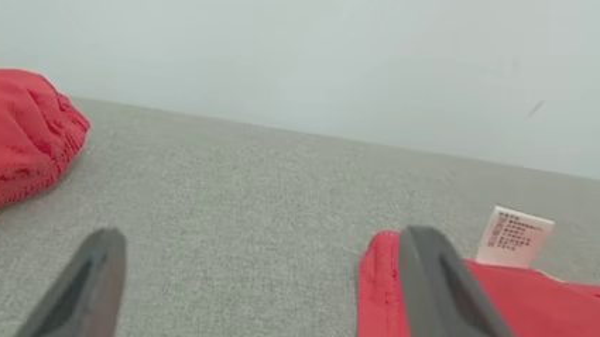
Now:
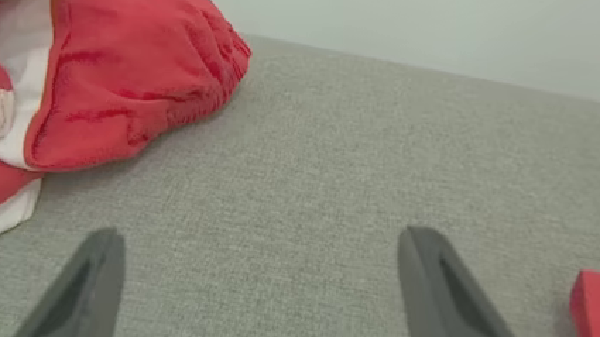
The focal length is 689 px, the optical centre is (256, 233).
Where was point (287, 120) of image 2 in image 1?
[121, 191]
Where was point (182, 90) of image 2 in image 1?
[9, 170]
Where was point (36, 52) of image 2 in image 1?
out of view
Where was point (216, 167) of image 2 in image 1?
[45, 243]
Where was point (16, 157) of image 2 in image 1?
out of view
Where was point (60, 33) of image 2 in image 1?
out of view
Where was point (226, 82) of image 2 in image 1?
[59, 157]
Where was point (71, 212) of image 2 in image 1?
out of view
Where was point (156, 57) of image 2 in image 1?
out of view
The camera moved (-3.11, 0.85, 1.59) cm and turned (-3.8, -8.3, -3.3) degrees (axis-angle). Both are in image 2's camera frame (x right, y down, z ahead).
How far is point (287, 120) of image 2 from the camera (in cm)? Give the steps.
Match in image 1: (121, 191)
Lens distortion: small
With the camera's turn undone = (121, 191) rotated by (3.8, 8.3, 3.3) degrees = (226, 141)
Parallax in x = 226 - 287 = -61 px
Pixels from centre = 226 - 256 = -30 px
Depth = (focal length × move right - pixels from centre × move ahead) / parallax = (689 × (-3.11) - (-30) × 1.59) / (-61) = (-2142.79 - (-47.7)) / (-61) = -2095.09 / (-61) = 34.3 cm
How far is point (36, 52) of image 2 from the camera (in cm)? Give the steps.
Match in image 1: out of view, so can't triangulate
Depth by eye ≈ 27.4 cm
